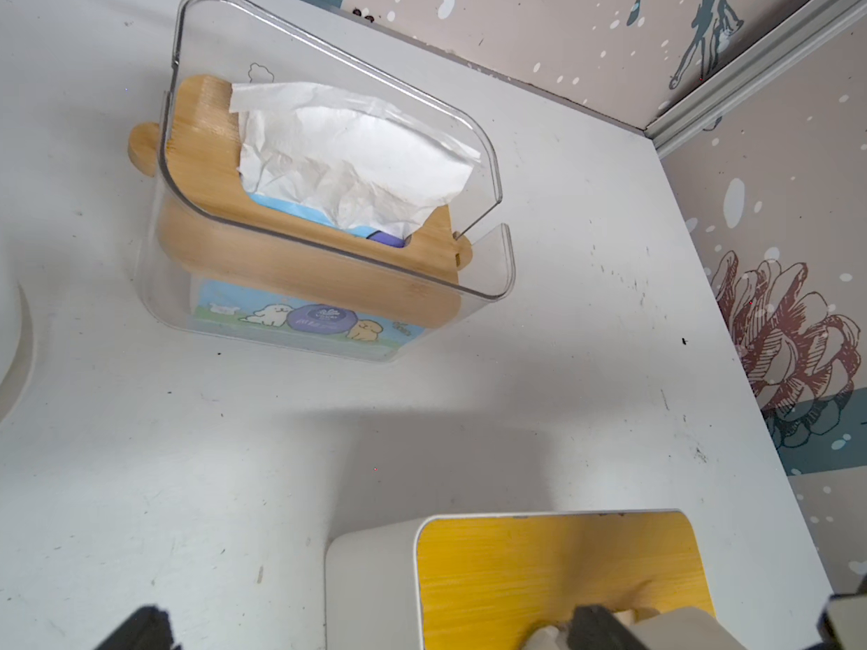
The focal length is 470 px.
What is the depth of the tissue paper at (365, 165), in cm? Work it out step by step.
Actual size ≈ 11.7 cm
Edge pixels: (239, 124), (456, 195)
Size in the image = √((456 - 239)² + (195 - 124)²) = 228 px
Distance from the camera = focal length · actual size / size in the image = 470 · 11.7 / 228 = 24.1 cm
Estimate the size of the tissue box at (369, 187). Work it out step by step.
Actual size ≈ 18.4 cm
Edge pixels: (158, 153), (493, 207)
Size in the image = √((493 - 158)² + (207 - 153)²) = 339 px
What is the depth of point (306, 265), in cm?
21.3
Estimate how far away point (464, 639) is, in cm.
18.7
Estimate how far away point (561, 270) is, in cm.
48.3
